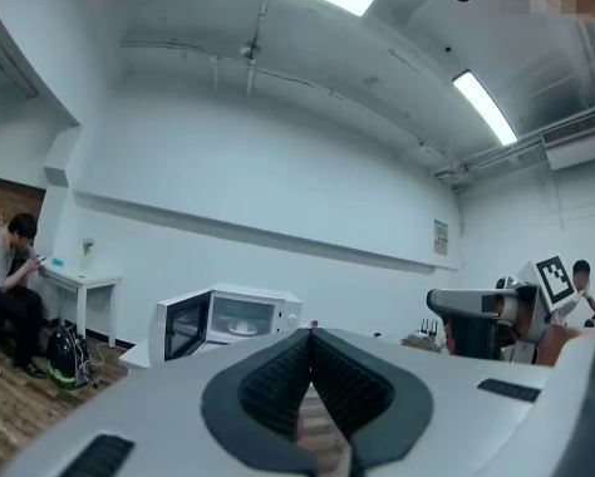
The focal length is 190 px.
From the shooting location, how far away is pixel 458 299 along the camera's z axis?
0.553 ft

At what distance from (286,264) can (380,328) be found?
1.57 meters

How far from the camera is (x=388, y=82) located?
1.67 m

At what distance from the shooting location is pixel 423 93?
1661 millimetres

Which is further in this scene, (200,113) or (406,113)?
(406,113)

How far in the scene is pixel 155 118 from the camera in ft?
5.32

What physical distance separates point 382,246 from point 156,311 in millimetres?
2321

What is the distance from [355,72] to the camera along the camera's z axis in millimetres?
1652

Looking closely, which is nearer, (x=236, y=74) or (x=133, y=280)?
(x=133, y=280)

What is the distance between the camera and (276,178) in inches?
76.96

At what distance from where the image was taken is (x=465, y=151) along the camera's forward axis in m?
2.25

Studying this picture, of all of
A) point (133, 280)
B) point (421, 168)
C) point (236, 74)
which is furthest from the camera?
point (421, 168)

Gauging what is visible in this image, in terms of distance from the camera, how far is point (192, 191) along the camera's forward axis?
5.559 feet

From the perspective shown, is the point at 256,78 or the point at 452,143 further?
the point at 452,143

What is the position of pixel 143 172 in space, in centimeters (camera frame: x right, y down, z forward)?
(-153.9, -65.3, 156.3)

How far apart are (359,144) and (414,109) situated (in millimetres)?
885

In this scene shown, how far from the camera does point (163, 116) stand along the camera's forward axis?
1.65m

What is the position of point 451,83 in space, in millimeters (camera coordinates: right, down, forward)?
(1711, -1769, 1397)

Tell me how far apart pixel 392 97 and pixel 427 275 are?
2.63 metres

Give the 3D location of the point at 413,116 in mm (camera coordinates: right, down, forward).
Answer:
(1533, -1648, 2020)

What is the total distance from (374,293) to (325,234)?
1.07 m

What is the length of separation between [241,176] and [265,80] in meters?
1.20

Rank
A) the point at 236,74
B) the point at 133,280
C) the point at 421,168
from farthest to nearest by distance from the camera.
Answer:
1. the point at 421,168
2. the point at 236,74
3. the point at 133,280
